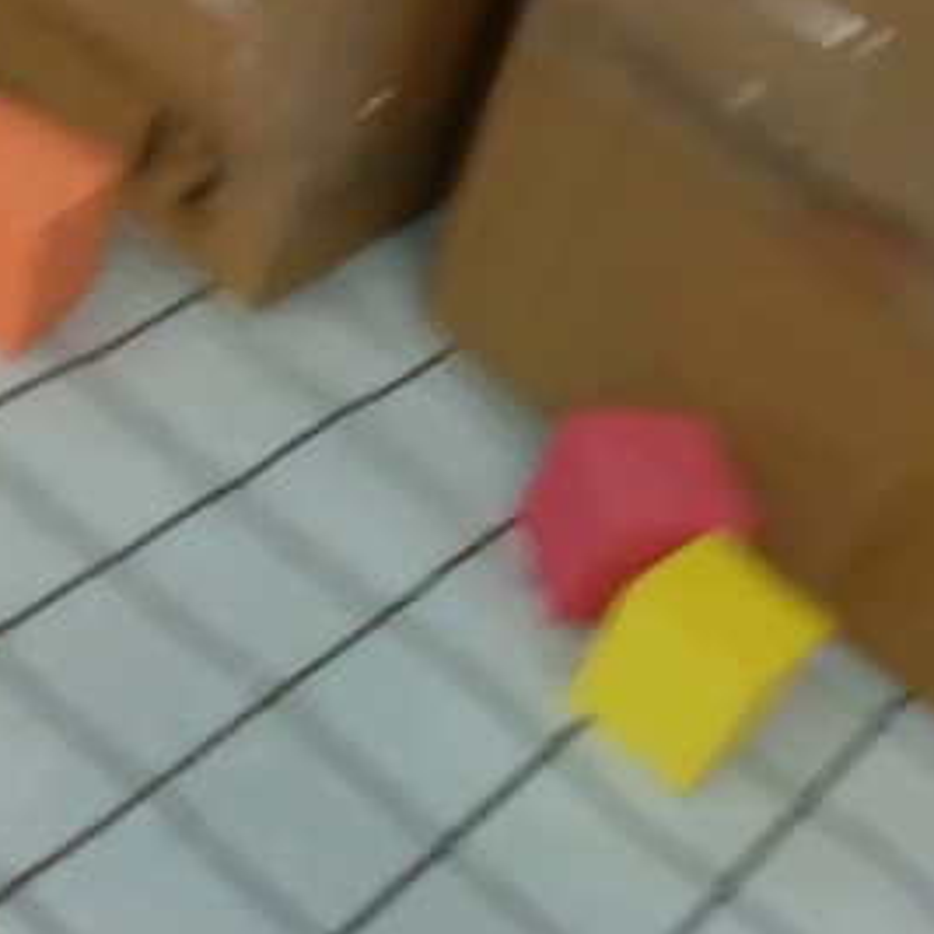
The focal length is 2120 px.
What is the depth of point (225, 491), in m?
0.469
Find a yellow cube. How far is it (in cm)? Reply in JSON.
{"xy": [708, 634], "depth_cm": 43.5}
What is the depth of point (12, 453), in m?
0.455
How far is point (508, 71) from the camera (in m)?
0.466
